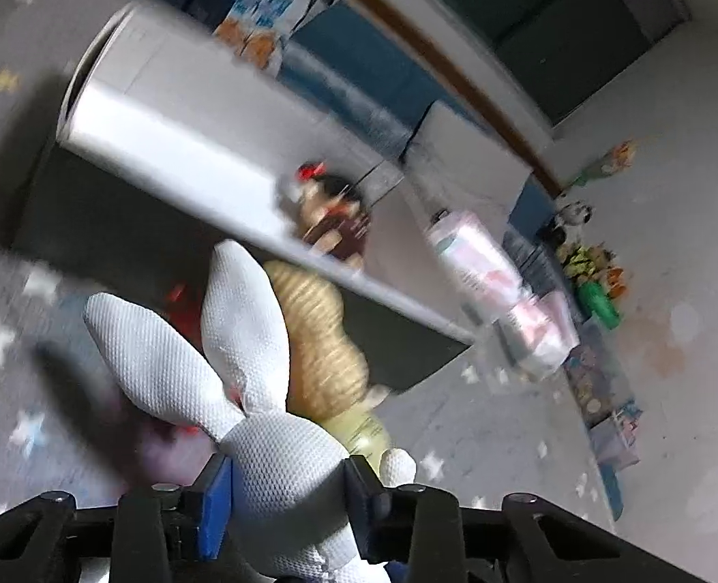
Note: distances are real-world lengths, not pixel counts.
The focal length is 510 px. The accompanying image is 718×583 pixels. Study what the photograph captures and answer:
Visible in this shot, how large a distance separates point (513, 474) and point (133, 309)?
39.3 centimetres

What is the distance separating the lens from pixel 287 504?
0.440 feet

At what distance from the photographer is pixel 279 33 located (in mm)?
1518

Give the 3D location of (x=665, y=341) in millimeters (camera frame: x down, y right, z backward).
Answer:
(186, 1424, -2021)

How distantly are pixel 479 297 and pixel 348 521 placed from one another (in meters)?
0.46

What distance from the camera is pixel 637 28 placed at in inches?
101.62

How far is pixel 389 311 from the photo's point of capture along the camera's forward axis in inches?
11.17

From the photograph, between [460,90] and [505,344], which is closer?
[505,344]

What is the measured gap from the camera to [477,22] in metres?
2.58

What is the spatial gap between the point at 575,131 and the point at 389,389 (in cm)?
311.8

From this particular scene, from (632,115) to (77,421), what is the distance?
127.14 inches

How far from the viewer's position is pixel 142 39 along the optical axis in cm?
29.8

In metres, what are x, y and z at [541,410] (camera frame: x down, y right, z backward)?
(0.143, 0.232, -0.595)

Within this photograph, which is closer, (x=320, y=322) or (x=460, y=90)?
(x=320, y=322)

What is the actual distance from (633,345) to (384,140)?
1462mm

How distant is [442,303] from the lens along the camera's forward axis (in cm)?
37.0

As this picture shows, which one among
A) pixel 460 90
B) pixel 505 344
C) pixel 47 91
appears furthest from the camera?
pixel 460 90

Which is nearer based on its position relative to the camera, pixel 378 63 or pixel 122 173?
pixel 122 173

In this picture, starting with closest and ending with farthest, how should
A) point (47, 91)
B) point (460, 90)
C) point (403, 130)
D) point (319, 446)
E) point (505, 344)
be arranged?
point (319, 446)
point (47, 91)
point (505, 344)
point (403, 130)
point (460, 90)

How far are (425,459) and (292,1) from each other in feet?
5.22

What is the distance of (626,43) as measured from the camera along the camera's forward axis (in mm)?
2661

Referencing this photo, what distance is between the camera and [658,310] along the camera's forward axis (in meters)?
2.10

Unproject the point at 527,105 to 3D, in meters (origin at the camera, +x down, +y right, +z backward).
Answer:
(-1.139, 1.045, -2.834)
